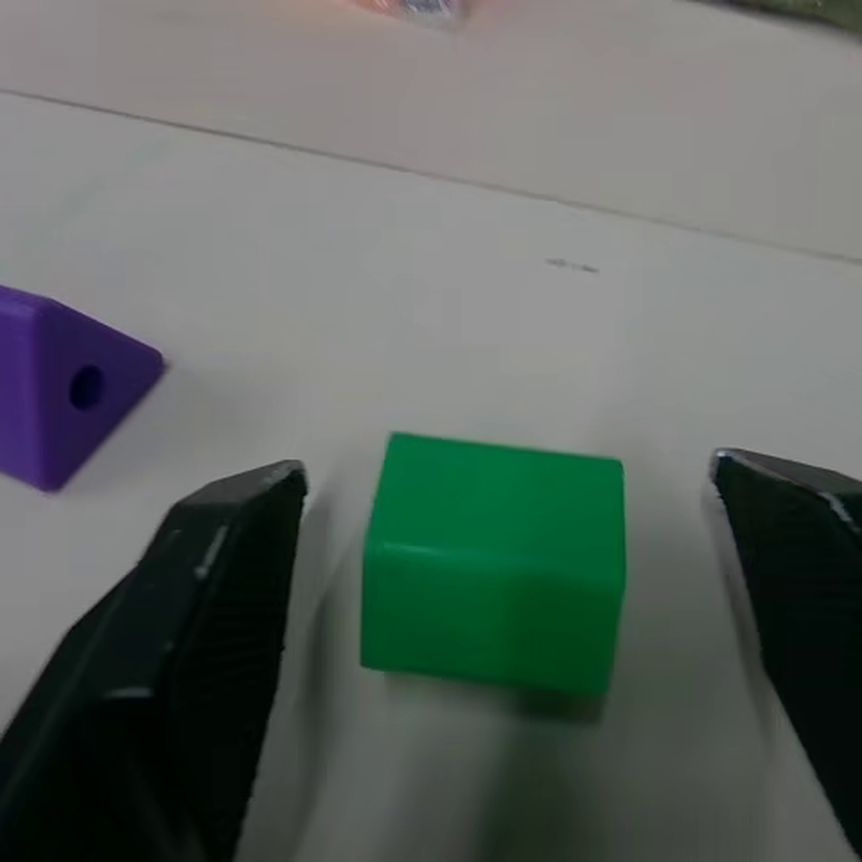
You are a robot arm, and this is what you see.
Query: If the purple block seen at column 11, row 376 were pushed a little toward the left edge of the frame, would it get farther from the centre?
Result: yes
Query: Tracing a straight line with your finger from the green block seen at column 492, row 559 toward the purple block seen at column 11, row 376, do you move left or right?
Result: left
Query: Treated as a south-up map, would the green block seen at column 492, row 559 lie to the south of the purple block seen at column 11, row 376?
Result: no
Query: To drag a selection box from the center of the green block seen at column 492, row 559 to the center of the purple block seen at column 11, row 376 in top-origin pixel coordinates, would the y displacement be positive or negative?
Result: negative
